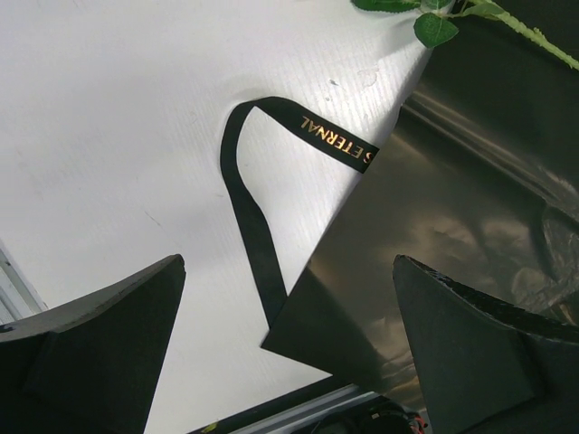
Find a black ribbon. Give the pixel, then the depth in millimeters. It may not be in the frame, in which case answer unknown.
<244, 209>, 304 millimeters
